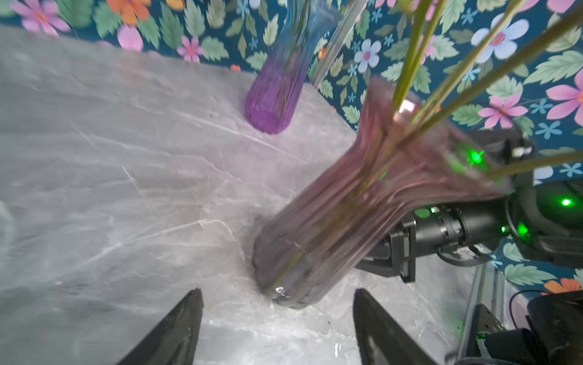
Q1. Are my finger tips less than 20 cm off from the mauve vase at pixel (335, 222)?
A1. yes

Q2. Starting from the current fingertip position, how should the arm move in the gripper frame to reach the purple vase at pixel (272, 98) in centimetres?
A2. To get to the purple vase at pixel (272, 98): 1.0 cm left, 5.2 cm up and 35.2 cm forward.

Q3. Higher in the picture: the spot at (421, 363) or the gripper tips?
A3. In the picture, the gripper tips appear higher than the spot at (421, 363).

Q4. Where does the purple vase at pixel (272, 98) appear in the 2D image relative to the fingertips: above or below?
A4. The purple vase at pixel (272, 98) appears above the fingertips in the 2D image.

